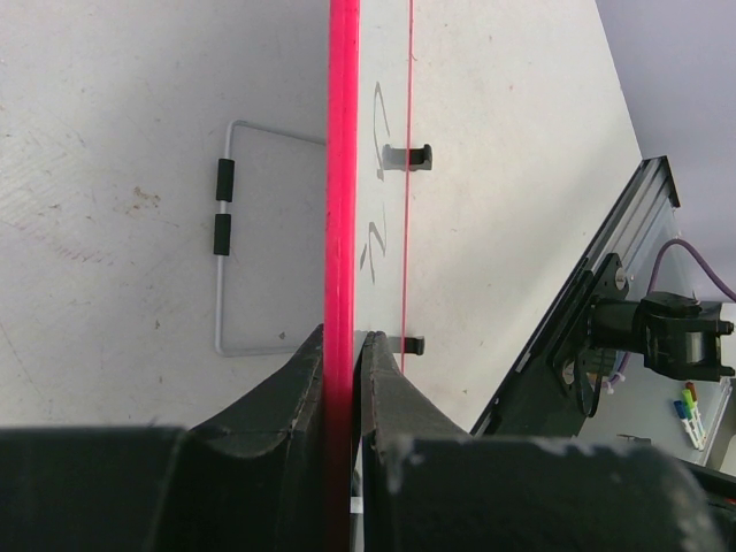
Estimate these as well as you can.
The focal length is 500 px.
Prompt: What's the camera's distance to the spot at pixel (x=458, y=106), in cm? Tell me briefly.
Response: Estimated at 46 cm.

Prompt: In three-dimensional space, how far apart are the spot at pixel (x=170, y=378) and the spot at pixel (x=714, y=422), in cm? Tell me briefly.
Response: 106 cm or so.

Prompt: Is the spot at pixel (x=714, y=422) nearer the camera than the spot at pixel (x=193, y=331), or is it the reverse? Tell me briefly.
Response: The spot at pixel (x=193, y=331) is closest.

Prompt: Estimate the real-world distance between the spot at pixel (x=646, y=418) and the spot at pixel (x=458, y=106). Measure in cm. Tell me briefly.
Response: They're about 59 cm apart.

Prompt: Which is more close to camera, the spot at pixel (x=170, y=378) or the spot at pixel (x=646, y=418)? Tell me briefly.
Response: The spot at pixel (x=170, y=378) is the nearer one.

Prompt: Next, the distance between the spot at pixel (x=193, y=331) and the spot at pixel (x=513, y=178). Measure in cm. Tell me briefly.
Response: Looks like 36 cm.

